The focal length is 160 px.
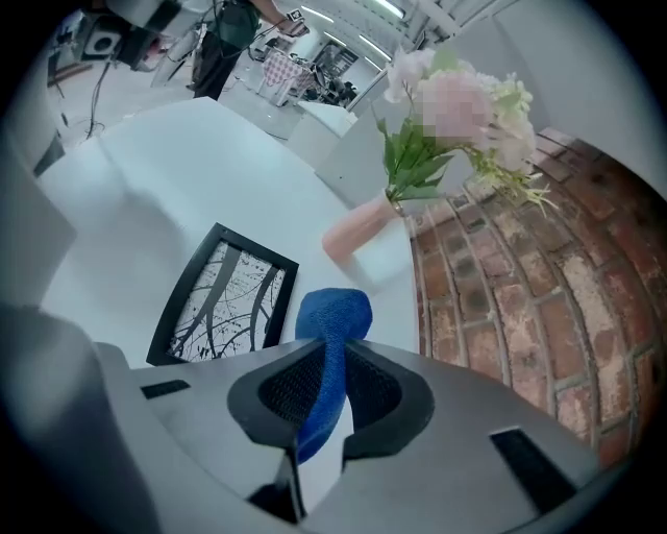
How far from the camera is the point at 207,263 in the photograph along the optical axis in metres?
0.135

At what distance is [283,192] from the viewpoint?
25.5 centimetres

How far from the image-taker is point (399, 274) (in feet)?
0.919

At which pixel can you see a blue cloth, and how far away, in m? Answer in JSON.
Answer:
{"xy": [331, 324], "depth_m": 0.110}

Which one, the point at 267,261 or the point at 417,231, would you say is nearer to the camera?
the point at 267,261

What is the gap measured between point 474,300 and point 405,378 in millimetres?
252

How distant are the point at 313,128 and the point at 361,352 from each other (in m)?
0.987

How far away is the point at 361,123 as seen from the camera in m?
0.242

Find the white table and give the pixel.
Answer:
[157, 178]

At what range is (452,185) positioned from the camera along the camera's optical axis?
0.283 meters

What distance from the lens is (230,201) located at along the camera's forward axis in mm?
184

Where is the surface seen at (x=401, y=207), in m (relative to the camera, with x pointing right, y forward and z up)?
(0.084, 0.183, 0.071)

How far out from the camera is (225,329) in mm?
126

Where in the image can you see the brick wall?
(521, 314)

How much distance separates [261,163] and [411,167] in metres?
0.254

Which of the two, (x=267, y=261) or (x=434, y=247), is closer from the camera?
(x=267, y=261)

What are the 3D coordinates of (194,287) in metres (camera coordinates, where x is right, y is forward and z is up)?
(-0.131, 0.120, -0.022)

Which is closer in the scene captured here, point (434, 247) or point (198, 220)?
point (198, 220)

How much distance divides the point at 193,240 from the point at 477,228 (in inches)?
18.65

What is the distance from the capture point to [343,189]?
0.356m
